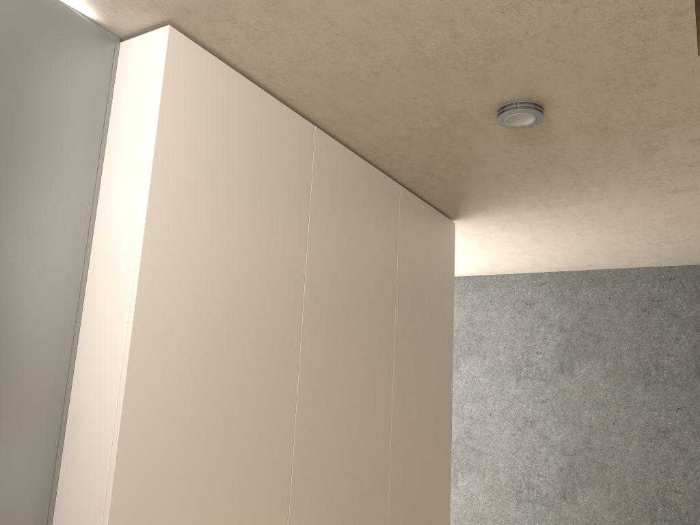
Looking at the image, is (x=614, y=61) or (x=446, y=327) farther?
(x=446, y=327)

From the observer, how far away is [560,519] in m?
4.85

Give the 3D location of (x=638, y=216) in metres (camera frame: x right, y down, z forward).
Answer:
(1.70, -0.27, 3.57)

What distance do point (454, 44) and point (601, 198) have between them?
5.77 ft

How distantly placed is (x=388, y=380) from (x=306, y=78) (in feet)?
4.92

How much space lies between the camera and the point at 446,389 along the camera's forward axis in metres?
3.56

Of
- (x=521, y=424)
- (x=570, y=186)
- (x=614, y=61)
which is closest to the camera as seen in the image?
(x=614, y=61)

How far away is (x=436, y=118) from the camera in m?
2.43

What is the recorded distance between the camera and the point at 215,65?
6.63ft

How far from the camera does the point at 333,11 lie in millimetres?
1771

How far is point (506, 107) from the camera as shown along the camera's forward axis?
2292 millimetres

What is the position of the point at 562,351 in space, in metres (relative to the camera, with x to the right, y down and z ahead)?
(1.78, 0.74, 5.09)

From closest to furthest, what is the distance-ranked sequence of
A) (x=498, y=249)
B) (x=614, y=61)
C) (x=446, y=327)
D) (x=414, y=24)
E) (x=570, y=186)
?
(x=414, y=24) < (x=614, y=61) < (x=570, y=186) < (x=446, y=327) < (x=498, y=249)

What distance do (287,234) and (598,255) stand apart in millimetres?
3104

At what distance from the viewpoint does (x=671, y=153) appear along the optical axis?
2.65m

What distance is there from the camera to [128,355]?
1651mm

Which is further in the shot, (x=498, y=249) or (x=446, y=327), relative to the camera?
(x=498, y=249)

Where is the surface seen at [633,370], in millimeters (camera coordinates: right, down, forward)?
(2240, 857, 4792)

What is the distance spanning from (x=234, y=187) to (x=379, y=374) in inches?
49.1

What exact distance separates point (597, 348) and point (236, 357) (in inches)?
150

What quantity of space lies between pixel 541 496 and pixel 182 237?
13.9 ft

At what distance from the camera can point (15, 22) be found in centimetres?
160

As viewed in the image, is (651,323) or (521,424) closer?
(651,323)
